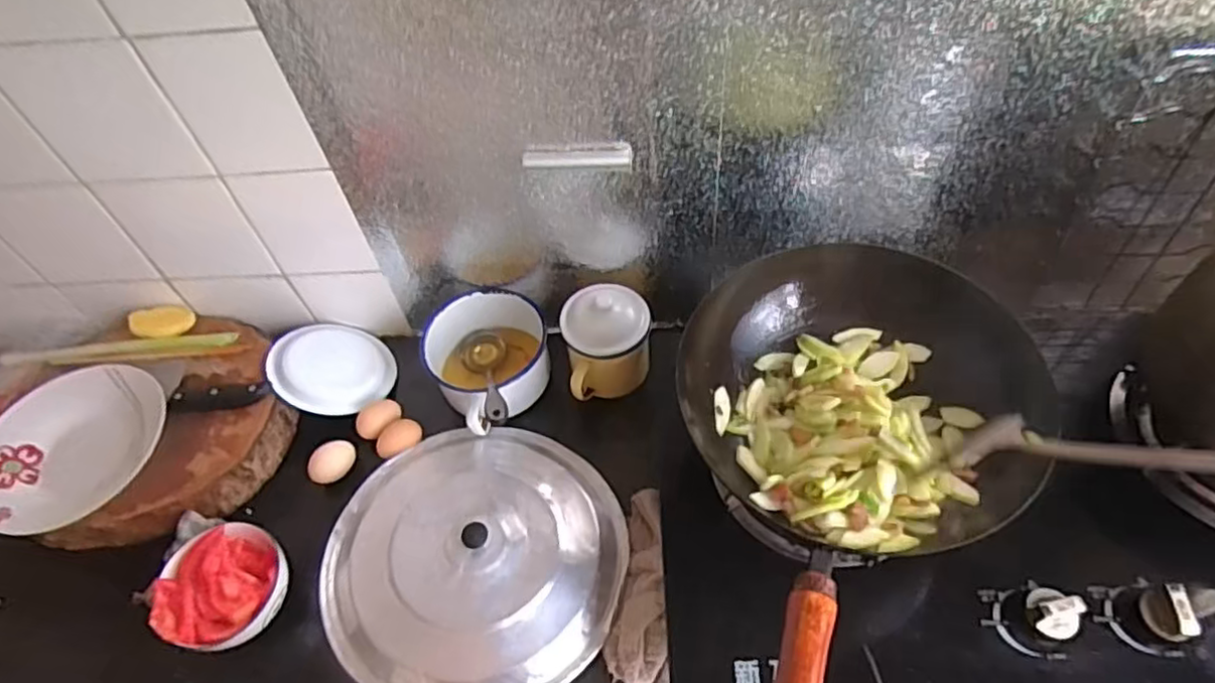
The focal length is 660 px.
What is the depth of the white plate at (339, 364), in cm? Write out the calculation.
Opposite edges: (264, 369), (397, 369)
True size ≈ 16.6 cm
Size in the image = 397 - 264 = 133 px
Depth = focal length × true size / size in the image = 660 × 16.6 / 133 = 82.4 cm
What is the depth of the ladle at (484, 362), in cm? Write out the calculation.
Opposite edges: (474, 333), (505, 422)
True size ≈ 10.9 cm
Size in the image = √((505 - 474)² + (422 - 333)²) = 94 px
Depth = focal length × true size / size in the image = 660 × 10.9 / 94 = 76.5 cm
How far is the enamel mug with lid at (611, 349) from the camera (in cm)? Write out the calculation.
Opposite edges: (606, 283), (606, 399)
True size ≈ 13.6 cm
Size in the image = 399 - 283 = 116 px
Depth = focal length × true size / size in the image = 660 × 13.6 / 116 = 77.4 cm
